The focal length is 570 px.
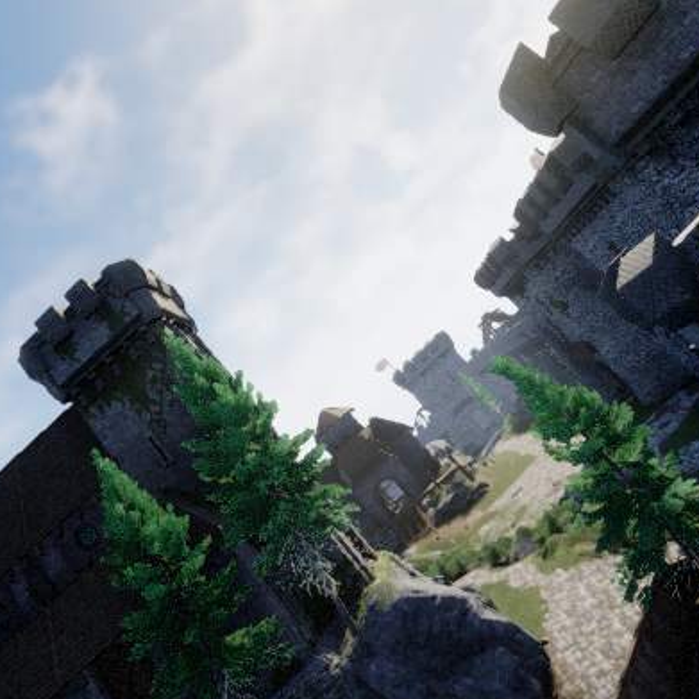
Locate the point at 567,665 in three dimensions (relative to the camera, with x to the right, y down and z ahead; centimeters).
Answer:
(771, 1150, 2371)

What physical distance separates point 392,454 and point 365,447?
10.0 ft

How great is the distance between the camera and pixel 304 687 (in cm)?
2324

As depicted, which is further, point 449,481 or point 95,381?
point 449,481

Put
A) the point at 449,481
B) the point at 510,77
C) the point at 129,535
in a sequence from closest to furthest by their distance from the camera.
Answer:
the point at 510,77 → the point at 129,535 → the point at 449,481

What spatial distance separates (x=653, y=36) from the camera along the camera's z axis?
43.4ft

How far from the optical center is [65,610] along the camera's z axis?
25.5 m

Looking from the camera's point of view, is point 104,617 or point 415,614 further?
point 104,617

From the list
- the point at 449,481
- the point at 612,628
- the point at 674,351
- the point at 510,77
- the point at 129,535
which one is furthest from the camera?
the point at 449,481

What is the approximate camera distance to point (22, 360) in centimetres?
2834

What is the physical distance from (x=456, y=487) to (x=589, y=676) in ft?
130

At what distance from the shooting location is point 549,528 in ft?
114

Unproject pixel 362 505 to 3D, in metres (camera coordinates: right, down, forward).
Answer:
(0.74, 16.74, 65.39)

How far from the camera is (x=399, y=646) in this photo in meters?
21.1

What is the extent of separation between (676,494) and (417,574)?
15.5 metres

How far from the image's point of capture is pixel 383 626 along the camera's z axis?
2120cm

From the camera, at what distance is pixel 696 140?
47.3 feet

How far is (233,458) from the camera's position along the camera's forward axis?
876 inches

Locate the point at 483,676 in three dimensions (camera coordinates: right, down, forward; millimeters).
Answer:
(4330, 11116, 21713)

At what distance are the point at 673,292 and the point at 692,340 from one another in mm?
3880

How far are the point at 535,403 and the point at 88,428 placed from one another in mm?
22407

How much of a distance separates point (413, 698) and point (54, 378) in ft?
70.1

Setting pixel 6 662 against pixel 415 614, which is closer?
pixel 415 614
